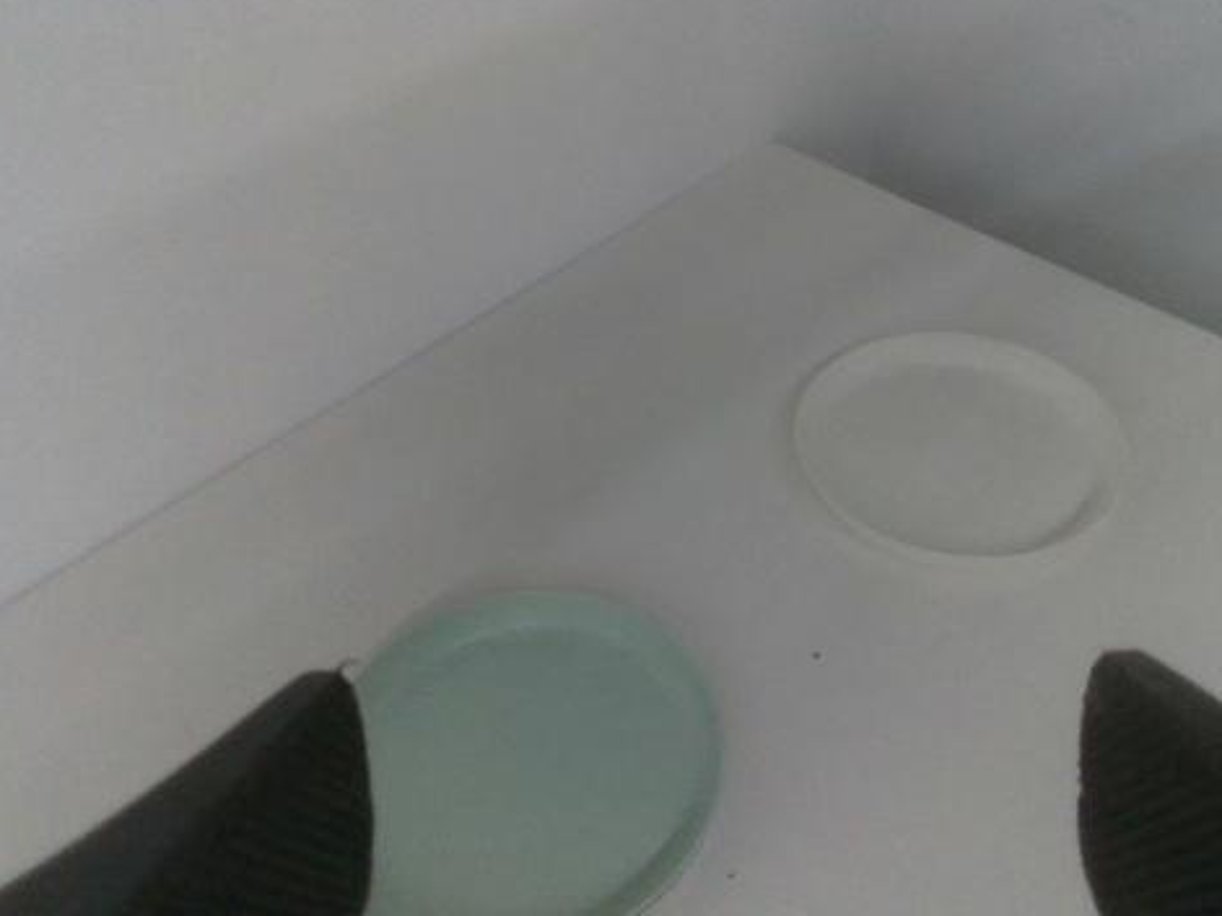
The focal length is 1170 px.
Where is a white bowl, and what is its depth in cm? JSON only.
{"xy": [958, 447], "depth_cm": 69.5}
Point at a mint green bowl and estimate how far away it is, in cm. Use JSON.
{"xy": [533, 756], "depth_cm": 58.2}
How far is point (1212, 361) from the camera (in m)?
0.756
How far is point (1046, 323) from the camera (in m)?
0.781
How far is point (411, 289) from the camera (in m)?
0.757
